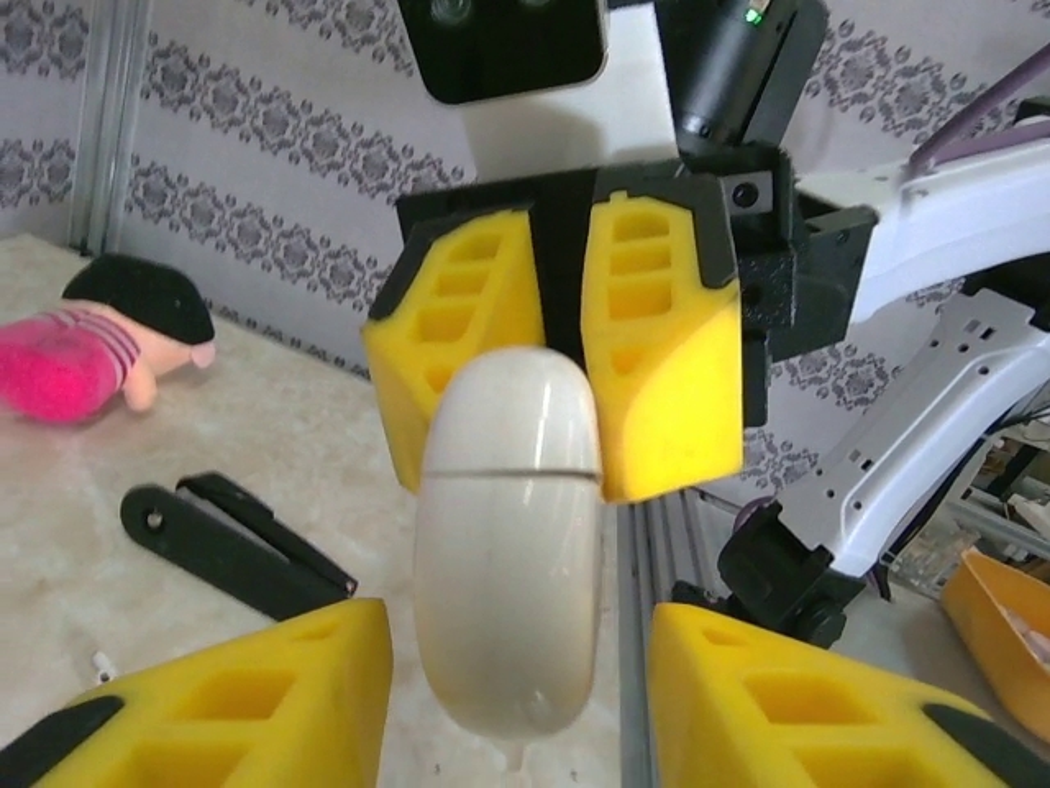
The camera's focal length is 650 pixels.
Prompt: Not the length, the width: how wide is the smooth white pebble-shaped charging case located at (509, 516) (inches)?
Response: 1.0 inches

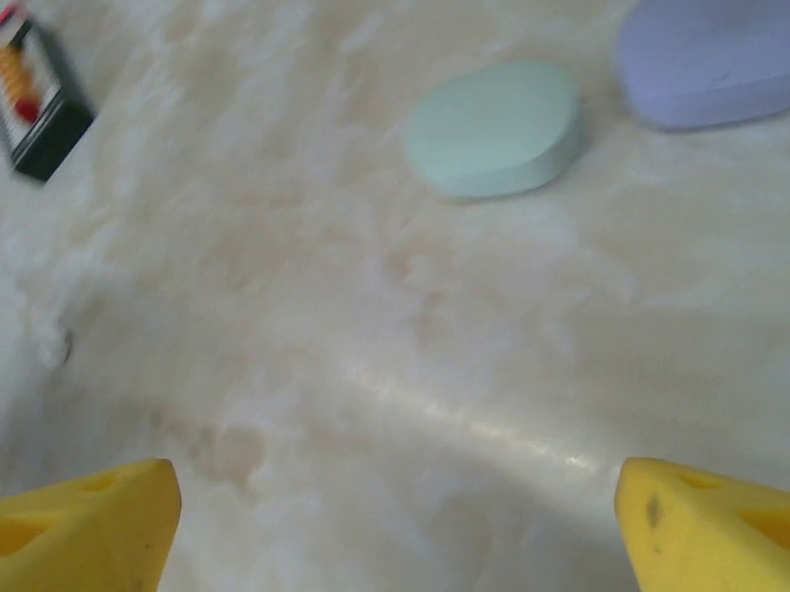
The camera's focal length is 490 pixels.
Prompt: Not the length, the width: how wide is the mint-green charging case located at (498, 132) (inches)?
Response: 2.3 inches

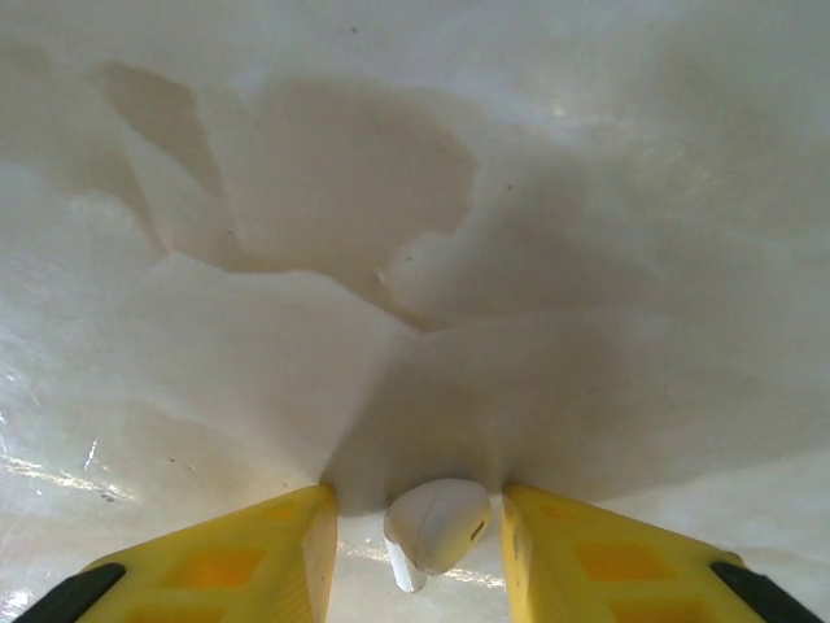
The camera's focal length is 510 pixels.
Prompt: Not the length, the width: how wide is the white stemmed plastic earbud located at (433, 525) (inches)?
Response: 0.6 inches

